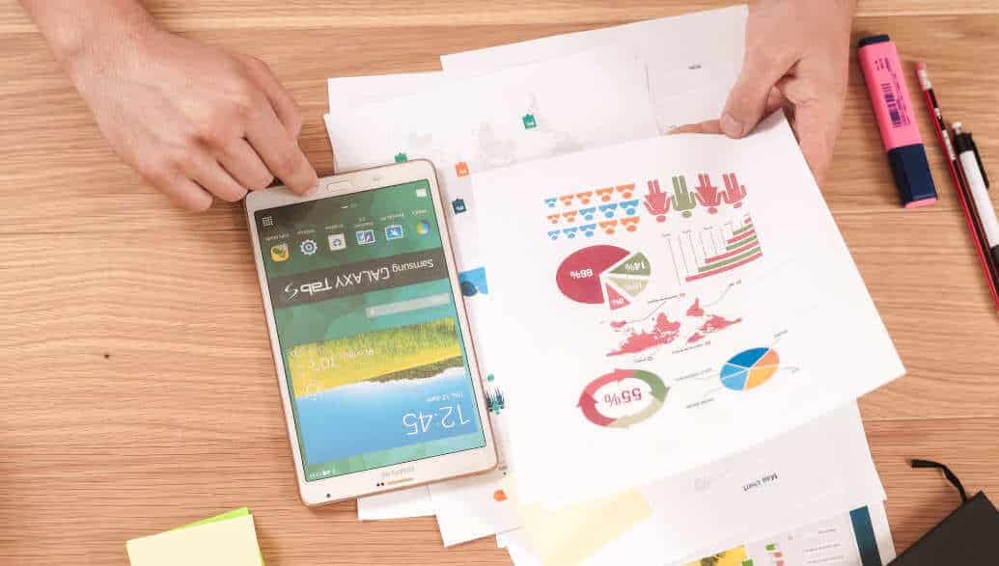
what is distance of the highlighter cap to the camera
roughly 76.1 cm
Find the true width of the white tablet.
roughly 12.6 cm
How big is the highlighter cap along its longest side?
roughly 4.4 cm
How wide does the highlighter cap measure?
roughly 2.5 cm
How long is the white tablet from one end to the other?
roughly 20.6 cm
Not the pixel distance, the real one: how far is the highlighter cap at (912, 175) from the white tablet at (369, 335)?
roughly 39.1 cm
